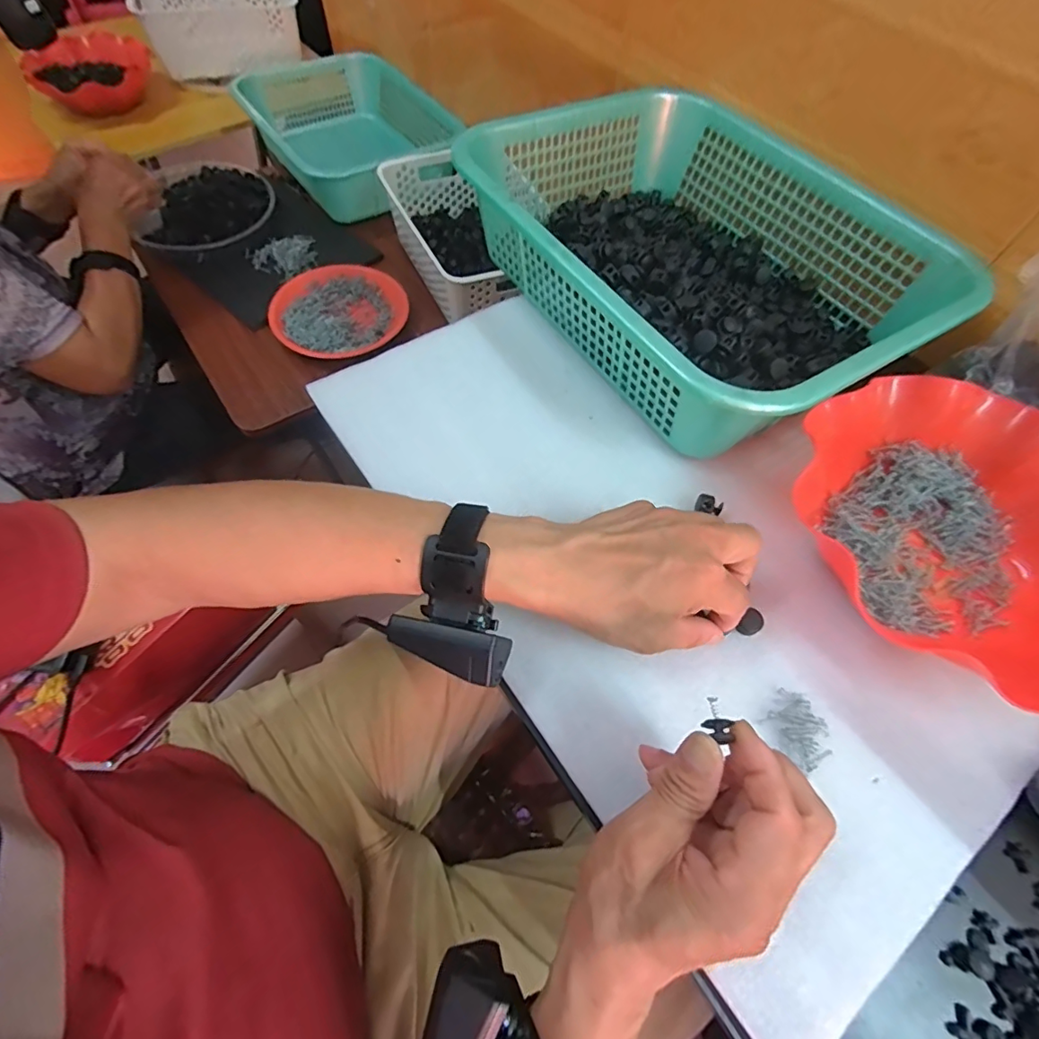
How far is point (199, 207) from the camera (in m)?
0.81
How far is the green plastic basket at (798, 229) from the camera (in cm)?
45.7
